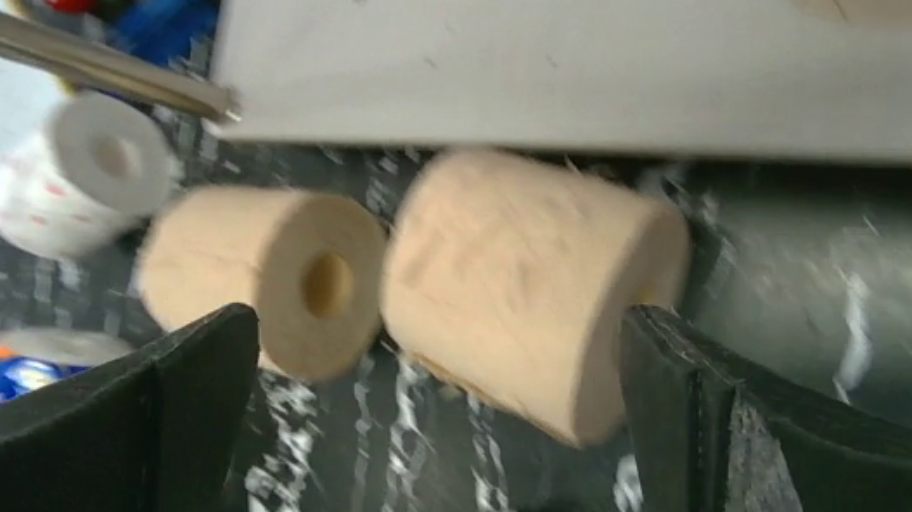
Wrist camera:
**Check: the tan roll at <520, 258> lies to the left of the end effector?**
no

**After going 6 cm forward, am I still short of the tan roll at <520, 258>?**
yes

